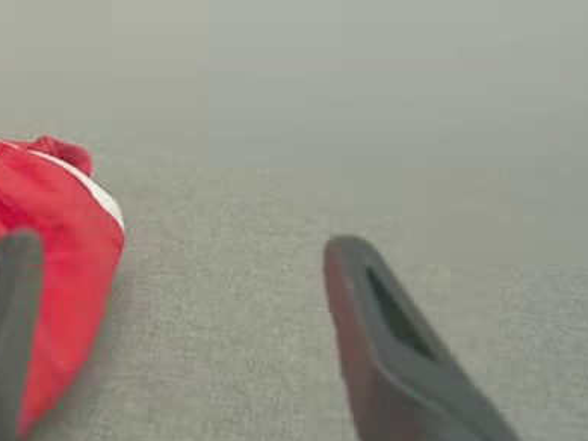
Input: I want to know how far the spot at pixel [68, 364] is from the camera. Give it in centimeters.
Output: 24.8 cm
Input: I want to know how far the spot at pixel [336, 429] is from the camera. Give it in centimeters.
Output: 26.8 cm
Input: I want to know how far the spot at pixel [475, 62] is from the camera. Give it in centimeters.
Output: 74.3 cm
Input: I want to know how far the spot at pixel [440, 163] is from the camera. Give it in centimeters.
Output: 78.8 cm
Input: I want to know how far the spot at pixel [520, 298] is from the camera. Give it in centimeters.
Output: 35.2 cm
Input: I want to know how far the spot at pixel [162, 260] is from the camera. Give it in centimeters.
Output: 35.3 cm
